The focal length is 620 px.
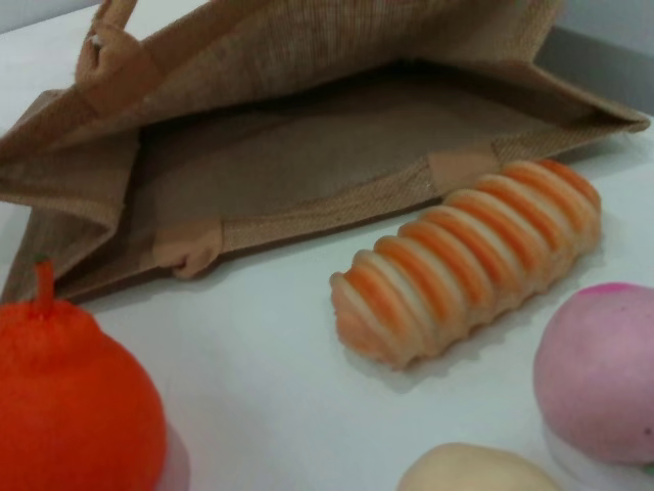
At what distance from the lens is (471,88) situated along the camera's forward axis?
0.429m

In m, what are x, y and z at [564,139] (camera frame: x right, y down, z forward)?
(0.135, -0.063, 0.365)

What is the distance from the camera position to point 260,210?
0.357 m

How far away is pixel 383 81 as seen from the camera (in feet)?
1.515

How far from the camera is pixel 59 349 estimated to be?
0.668 ft

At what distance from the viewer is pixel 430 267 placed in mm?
258

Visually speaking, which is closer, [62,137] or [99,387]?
[99,387]

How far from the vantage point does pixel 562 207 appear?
0.939 ft

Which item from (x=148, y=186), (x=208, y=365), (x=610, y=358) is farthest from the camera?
(x=148, y=186)

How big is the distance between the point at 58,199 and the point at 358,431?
0.619 ft

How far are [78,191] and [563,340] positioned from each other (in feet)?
0.812

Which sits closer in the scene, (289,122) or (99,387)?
(99,387)

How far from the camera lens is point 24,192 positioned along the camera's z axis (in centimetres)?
30.5

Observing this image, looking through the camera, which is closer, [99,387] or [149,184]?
[99,387]

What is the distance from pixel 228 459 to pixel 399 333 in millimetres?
83

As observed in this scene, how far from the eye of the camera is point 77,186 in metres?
0.329

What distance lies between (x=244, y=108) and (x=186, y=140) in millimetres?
52

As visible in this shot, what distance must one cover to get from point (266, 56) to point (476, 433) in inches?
9.92

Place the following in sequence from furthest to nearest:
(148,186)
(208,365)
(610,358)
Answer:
(148,186) > (208,365) > (610,358)

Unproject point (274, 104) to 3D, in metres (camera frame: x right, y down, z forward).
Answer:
(-0.044, -0.104, 0.454)

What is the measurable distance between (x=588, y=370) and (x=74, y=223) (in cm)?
28.4

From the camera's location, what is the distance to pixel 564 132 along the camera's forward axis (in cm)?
37.0

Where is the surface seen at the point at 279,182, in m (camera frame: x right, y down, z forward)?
(-0.033, -0.039, 0.375)
